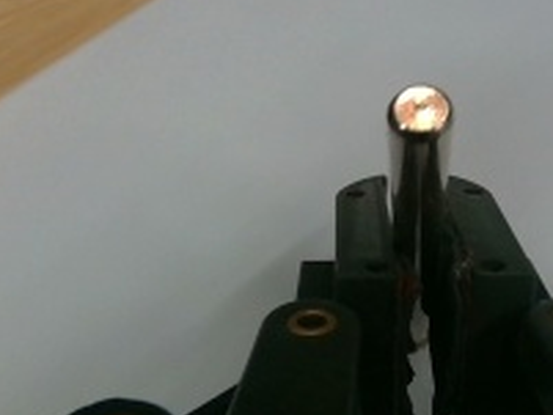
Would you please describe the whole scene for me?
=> A dark robotic gripper reaches in from the bottom of the view, with a shiny metal cylinder standing up between its two jaws. Behind it is a plain pale grey surface. A strip of light brown, wood-like material shows in the upper left corner.
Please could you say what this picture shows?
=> It shows a black gripper holding a shiny, round-ended metal rod above a plain pale surface.
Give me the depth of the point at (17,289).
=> 15.3 centimetres
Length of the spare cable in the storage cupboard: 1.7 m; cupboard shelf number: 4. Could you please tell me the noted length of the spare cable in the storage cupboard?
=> The spare cable is noted as 1.7 m long.
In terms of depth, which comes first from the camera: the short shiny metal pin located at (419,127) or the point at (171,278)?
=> The short shiny metal pin located at (419,127)
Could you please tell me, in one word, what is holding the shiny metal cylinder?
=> Gripper
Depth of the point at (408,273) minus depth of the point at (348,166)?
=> -5.8 centimetres
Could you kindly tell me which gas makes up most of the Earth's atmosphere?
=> Nitrogen gas
